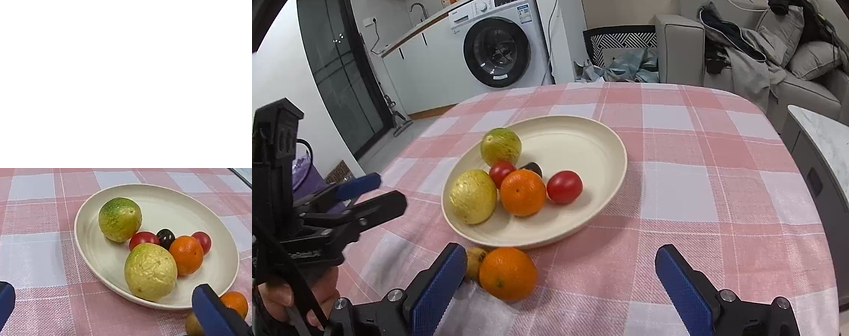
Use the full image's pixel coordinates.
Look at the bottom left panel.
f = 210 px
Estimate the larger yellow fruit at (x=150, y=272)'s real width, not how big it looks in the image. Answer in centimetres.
4.6
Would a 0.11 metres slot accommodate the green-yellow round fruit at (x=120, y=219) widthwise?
Yes
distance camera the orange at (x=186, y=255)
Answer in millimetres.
194
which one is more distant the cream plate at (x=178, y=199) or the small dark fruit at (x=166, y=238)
cream plate
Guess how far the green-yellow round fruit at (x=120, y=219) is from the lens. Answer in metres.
0.211
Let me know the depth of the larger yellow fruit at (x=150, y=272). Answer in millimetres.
164
